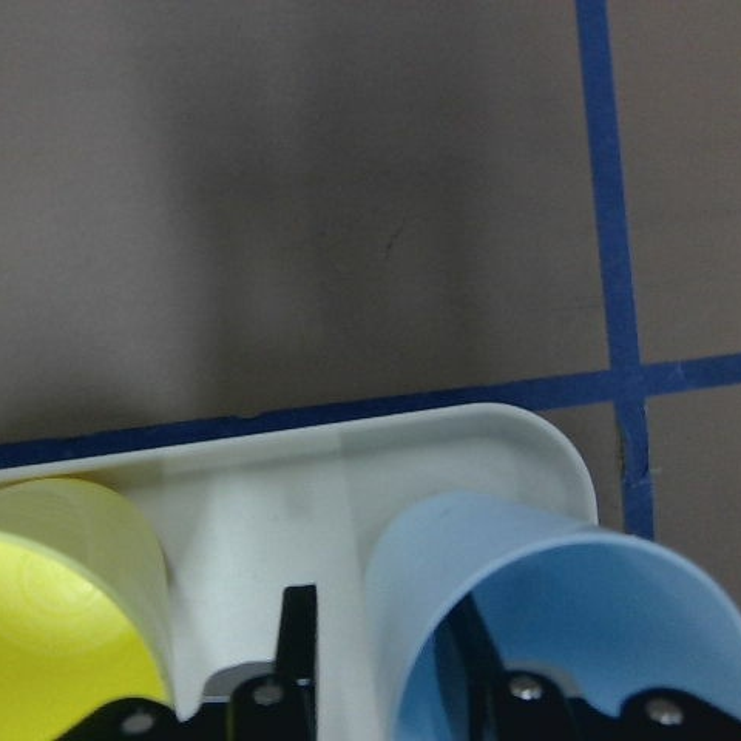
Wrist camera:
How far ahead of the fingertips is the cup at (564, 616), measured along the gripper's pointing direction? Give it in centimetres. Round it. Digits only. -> 3
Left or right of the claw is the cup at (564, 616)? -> right
